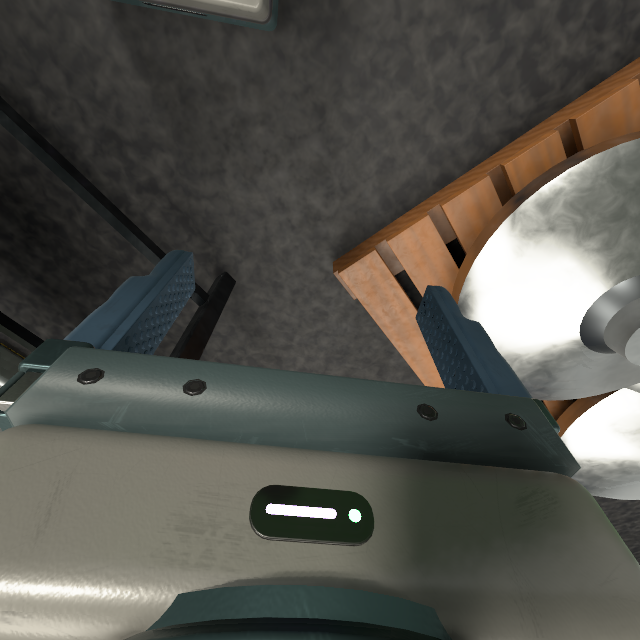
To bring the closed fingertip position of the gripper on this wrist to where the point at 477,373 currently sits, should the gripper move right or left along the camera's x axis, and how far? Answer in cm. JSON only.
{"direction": "right", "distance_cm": 5.6}

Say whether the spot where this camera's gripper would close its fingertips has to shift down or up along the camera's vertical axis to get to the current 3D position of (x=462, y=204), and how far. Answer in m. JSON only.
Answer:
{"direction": "up", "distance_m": 0.312}

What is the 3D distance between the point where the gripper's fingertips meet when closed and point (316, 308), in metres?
1.15

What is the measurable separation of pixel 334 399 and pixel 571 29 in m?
1.25

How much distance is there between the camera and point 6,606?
0.128ft

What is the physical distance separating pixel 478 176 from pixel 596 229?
32.9 centimetres

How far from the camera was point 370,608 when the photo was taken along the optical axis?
40mm

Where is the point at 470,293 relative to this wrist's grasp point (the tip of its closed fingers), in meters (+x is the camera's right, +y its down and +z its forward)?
(0.435, -0.059, 0.791)

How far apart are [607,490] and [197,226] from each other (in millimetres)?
1986

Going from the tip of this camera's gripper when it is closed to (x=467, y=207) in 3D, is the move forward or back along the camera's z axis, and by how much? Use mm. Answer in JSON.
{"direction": "forward", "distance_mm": 791}

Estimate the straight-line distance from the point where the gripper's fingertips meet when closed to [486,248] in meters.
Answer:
0.87

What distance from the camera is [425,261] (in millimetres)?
1047

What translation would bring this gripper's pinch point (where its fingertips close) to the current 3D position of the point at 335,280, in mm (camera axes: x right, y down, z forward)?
(62, -131, 1082)

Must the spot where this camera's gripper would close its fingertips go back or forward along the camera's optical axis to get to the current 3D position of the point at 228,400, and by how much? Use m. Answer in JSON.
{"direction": "back", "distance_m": 0.095}

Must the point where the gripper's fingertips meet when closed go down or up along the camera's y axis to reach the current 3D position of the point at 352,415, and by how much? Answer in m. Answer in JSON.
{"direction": "down", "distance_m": 0.036}

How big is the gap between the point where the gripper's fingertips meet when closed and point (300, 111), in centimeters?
97.6

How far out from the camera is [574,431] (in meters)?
1.29

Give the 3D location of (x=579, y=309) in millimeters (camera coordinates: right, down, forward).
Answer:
(695, -28, 893)

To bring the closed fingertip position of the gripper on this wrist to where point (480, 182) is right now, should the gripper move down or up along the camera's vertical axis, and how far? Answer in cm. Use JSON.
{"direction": "up", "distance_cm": 36.1}

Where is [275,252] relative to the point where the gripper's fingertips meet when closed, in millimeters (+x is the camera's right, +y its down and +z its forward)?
(-154, -224, 1023)
